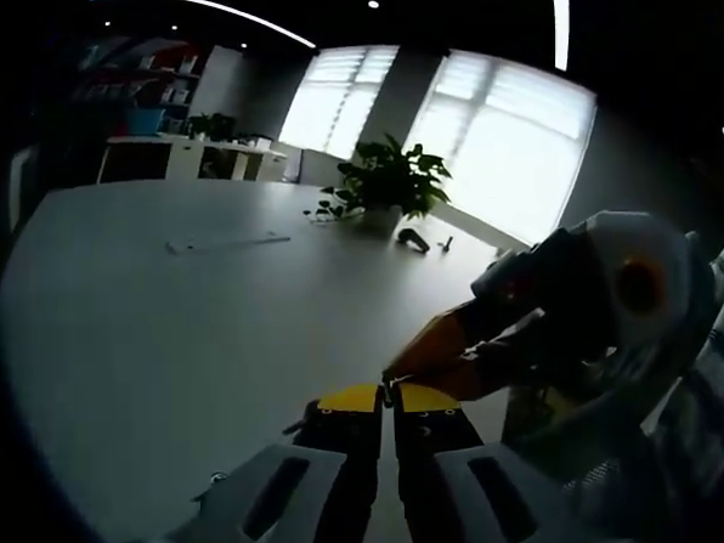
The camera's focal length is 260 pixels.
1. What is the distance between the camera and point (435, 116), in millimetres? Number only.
2299
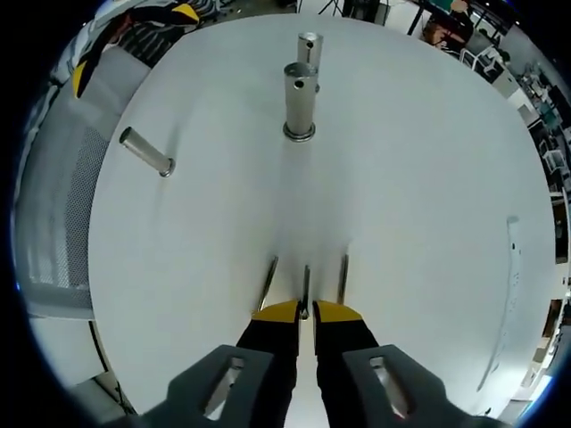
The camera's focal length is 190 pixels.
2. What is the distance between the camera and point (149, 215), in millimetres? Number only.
131
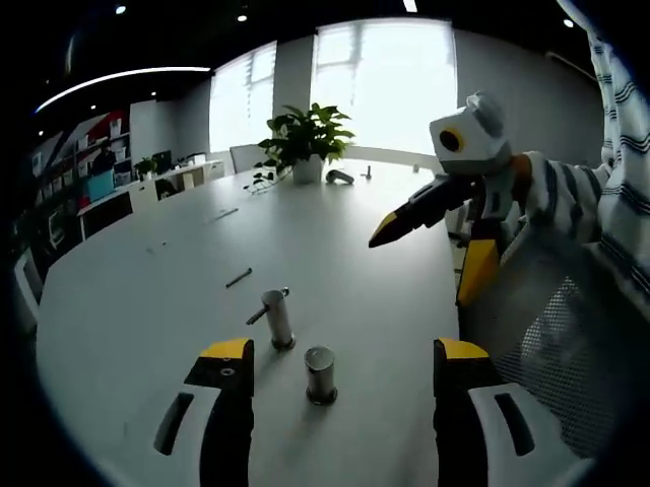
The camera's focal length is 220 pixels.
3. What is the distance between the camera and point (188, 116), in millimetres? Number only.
3174
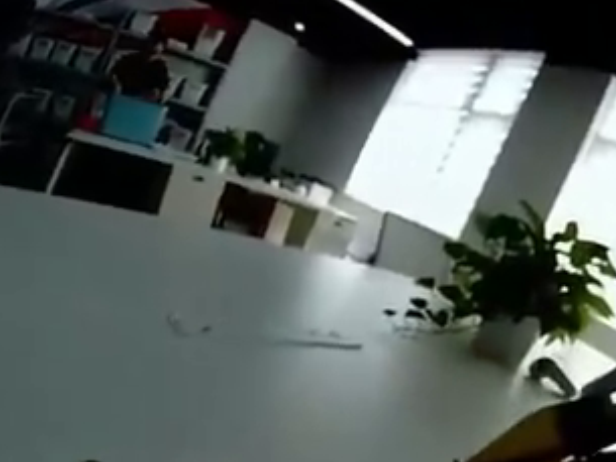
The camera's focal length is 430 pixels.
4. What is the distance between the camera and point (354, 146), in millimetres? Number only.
4658
